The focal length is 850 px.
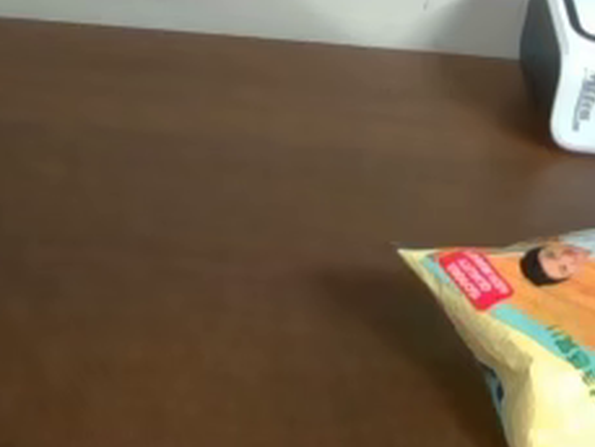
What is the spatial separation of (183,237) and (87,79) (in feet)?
0.58

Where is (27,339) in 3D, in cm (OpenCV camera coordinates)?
(-11.1, 4.7, 34.1)

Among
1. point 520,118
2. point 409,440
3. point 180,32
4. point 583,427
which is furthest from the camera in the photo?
point 180,32

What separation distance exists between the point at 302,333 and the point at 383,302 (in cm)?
4.6

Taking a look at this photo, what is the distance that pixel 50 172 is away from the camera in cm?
44.1

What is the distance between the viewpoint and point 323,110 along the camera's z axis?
53.9cm

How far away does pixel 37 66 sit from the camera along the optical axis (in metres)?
0.54

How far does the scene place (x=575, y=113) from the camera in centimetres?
51.2

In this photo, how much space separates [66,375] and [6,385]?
0.02 m

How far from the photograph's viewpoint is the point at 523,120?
0.56m

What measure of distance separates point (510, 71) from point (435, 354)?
1.045 feet

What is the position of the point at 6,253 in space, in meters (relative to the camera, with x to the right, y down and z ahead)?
(-0.135, 0.014, 0.382)

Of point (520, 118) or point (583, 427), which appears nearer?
point (583, 427)

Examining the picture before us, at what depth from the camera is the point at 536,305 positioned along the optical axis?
1.075 ft

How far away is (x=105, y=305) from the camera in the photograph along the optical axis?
364mm

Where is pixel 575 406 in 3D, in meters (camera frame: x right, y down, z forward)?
(0.094, 0.062, 0.308)

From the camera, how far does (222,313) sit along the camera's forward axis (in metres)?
0.37

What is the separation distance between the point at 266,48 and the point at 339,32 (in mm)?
60

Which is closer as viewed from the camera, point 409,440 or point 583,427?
point 583,427

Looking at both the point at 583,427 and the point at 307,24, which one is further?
the point at 307,24

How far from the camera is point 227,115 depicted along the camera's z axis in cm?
51.7

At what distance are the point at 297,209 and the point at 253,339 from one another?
0.10 meters

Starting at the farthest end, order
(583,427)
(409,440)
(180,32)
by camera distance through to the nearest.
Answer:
(180,32) → (409,440) → (583,427)
